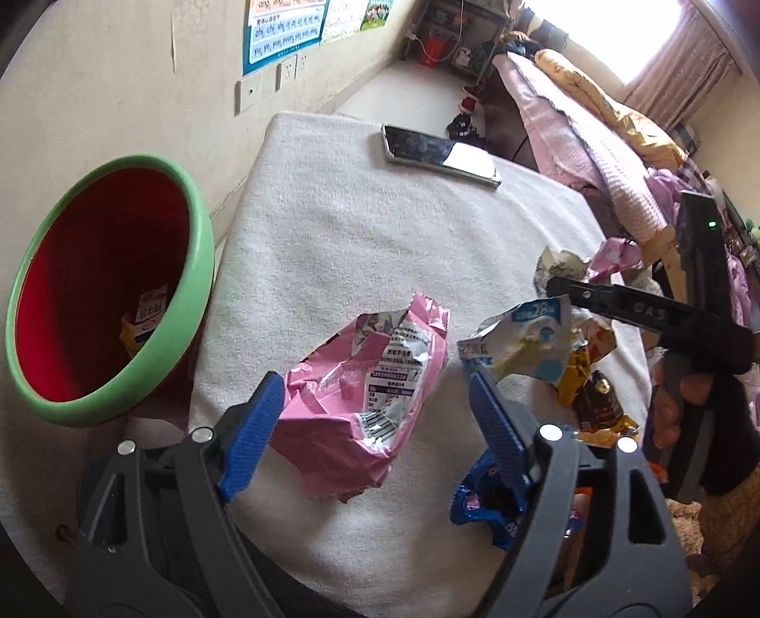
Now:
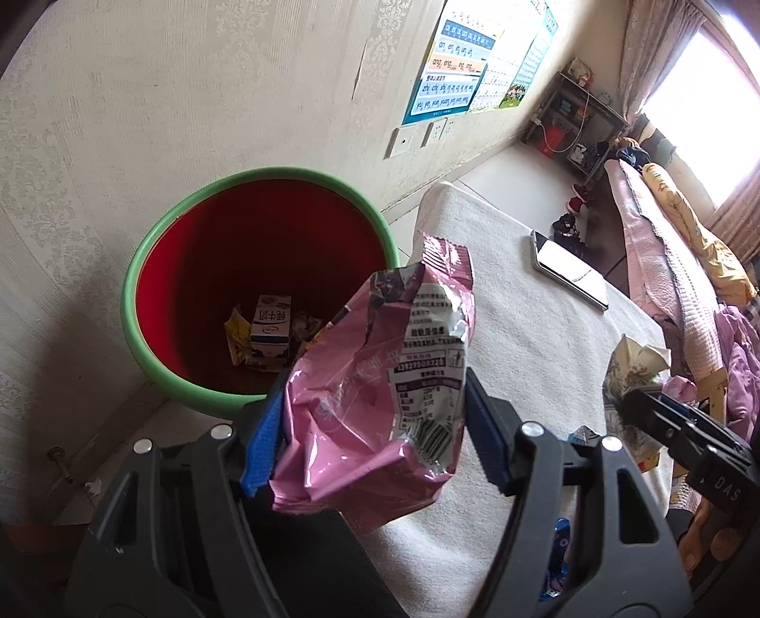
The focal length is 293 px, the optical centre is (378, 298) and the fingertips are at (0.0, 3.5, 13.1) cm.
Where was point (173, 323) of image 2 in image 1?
[65, 360]
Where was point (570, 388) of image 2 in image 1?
[465, 280]
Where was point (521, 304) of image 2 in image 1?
[373, 202]
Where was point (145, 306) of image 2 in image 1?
[29, 363]
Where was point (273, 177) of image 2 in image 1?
[93, 180]
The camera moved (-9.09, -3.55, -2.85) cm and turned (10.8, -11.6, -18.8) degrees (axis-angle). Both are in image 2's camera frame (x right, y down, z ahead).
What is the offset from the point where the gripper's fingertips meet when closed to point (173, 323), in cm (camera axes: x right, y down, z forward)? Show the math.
Same point in image 1: (65, 360)
Lens distortion: too large to triangulate
Estimated depth: about 25.9 cm
Right of the camera: about -22.2 cm
Down from the camera: about 2.8 cm
From the fingertips = (right, down, depth) - fingertips = (-22.2, 2.8, 25.9) - (0.0, 3.5, 13.1) = (-22.2, -0.7, 12.8) cm
Is that point where the fingertips would close? no
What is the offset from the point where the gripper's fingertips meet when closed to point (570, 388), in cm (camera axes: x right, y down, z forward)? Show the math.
Same point in image 1: (465, 280)
Lens distortion: too large to triangulate
Estimated depth: about 26.2 cm
Right of the camera: about 21.2 cm
Down from the camera: about 10.0 cm
From the fingertips = (right, down, depth) - fingertips = (21.2, 10.0, 26.2) - (0.0, 3.5, 13.1) = (21.2, 6.5, 13.1) cm
Is that point where the fingertips would close? no
